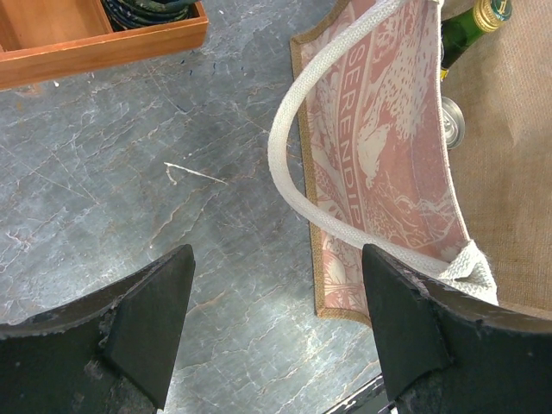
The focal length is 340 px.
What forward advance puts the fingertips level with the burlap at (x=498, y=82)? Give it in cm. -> 21.2 cm
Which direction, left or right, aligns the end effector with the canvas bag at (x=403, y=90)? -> right
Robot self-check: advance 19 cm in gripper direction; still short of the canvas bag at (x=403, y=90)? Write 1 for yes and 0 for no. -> 0
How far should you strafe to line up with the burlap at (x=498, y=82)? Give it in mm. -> right by 211 mm
